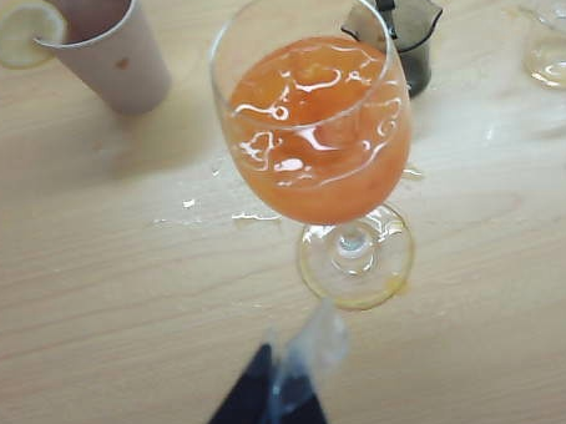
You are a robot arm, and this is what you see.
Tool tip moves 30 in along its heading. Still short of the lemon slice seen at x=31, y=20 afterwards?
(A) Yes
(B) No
B
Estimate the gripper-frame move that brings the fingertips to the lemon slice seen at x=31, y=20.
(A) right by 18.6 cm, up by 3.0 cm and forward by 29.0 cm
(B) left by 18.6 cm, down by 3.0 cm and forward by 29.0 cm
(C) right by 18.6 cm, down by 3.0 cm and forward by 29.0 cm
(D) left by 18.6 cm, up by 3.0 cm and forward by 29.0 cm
B
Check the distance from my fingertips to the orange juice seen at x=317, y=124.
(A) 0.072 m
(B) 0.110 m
B
